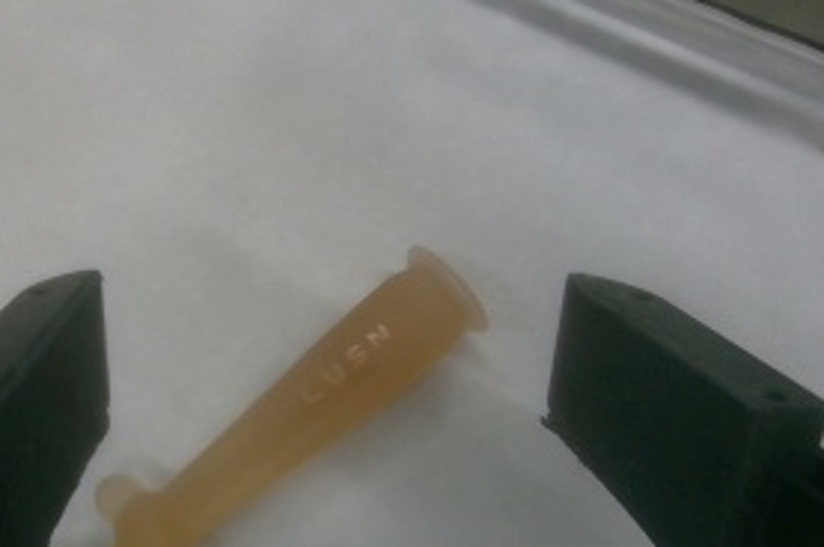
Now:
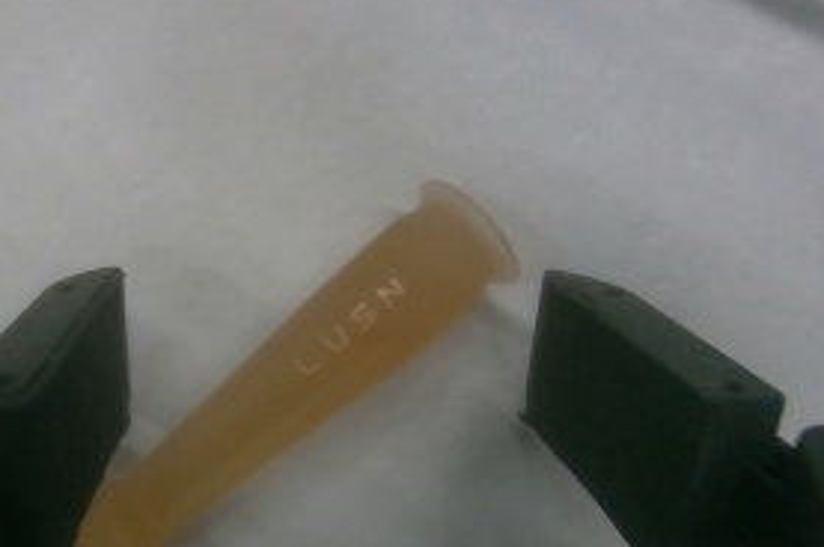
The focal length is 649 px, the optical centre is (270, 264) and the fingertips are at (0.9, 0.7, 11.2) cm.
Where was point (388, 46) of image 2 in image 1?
[384, 137]
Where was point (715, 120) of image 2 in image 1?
[665, 192]
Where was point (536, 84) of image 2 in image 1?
[509, 166]
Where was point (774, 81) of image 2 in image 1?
[717, 159]
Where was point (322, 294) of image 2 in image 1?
[326, 339]
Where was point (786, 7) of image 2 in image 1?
[726, 98]
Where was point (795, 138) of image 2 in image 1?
[737, 206]
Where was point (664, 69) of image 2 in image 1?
[619, 151]
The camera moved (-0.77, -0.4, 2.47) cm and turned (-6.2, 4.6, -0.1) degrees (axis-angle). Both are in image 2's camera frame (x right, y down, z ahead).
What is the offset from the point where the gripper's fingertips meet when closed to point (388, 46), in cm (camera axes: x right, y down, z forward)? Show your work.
Match in image 1: (384, 137)
Lens distortion: small
With the camera's turn undone = (384, 137) rotated by (6.2, -4.6, 0.1) degrees = (334, 64)
Shift in x = 334 − 388 = -54 px
Pixels from centre = 334 − 270 = 64 px
Depth = (focal length × move right − pixels from centre × move ahead) / shift = (649 × (-0.77) − 64 × 2.47) / (-54) = (-499.73 − 158.08) / (-54) = -657.81 / (-54) = 12.2 cm
Right of the camera = (x − centre x) × depth / focal length = (388 − 270) × 12.2 / 649 = 2.2 cm
Down from the camera = (y − centre y) × depth / focal length = (46 − 264) × 12.2 / 649 = -4.1 cm
From the fingertips = (right, down, depth) − fingertips = (2.2, -4.1, 12.2) − (0.9, 0.7, 11.2) = (1.3, -4.8, 1.0) cm
Would the fingertips close on that exact spot? no
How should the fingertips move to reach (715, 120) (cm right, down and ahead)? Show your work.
Match in image 1: (665, 192)
Lens distortion: small
With the camera's turn undone = (665, 192) rotated by (6.2, -4.6, 0.1) degrees = (603, 125)
Shift in x = 603 − 715 = -112 px
Pixels from centre = 603 − 270 = 333 px
Depth = (focal length × move right − pixels from centre × move ahead) / shift = (649 × (-0.77) − 333 × 2.47) / (-112) = (-499.73 − 822.51) / (-112) = -1322.24 / (-112) = 11.8 cm
Right of the camera = (x − centre x) × depth / focal length = (715 − 270) × 11.8 / 649 = 8.1 cm
Down from the camera = (y − centre y) × depth / focal length = (120 − 264) × 11.8 / 649 = -2.6 cm
From the fingertips = (right, down, depth) − fingertips = (8.1, -2.6, 11.8) − (0.9, 0.7, 11.2) = (7.2, -3.3, 0.6) cm
Would the fingertips close on that exact spot? no
